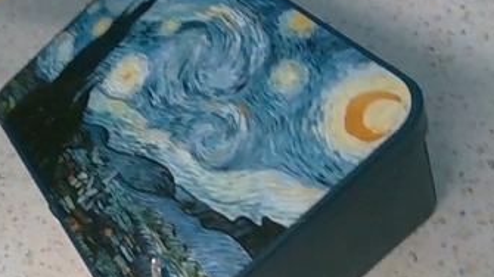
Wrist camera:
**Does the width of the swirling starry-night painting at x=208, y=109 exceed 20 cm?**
Nope.

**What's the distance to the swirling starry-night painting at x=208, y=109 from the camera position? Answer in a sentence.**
The distance between the lens and the swirling starry-night painting at x=208, y=109 is 22.4 cm.

